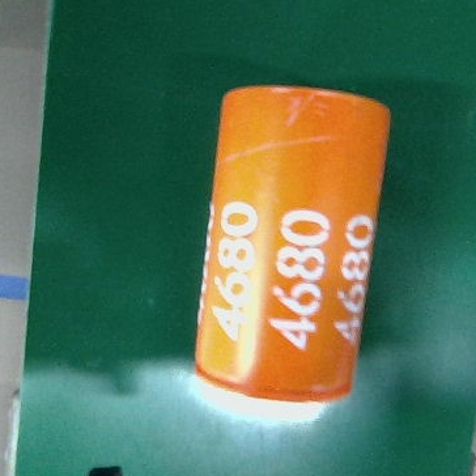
Q1. Work out how long the orange cylinder is.
A1. 8.0 cm

Q2. will need to grip the orange cylinder, how wide is it
A2. 4.5 cm

